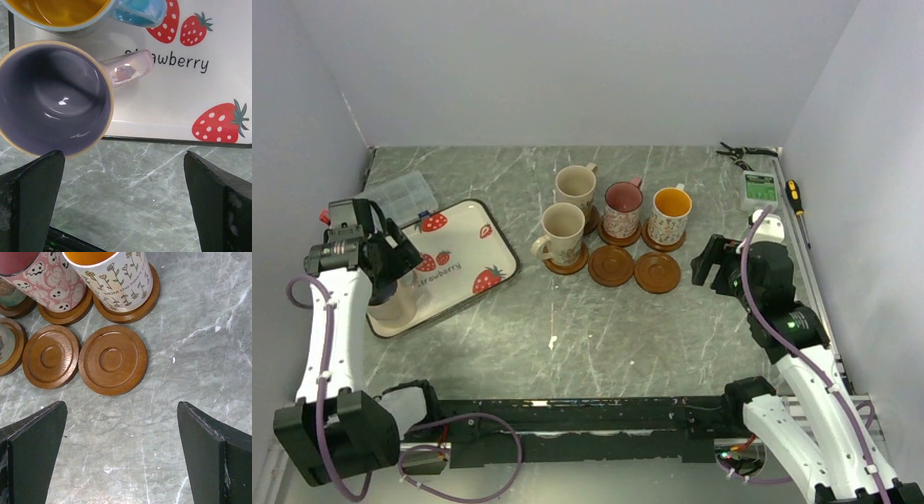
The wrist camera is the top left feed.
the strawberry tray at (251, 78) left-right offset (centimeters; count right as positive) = +16.5
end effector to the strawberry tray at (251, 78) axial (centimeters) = 16.3
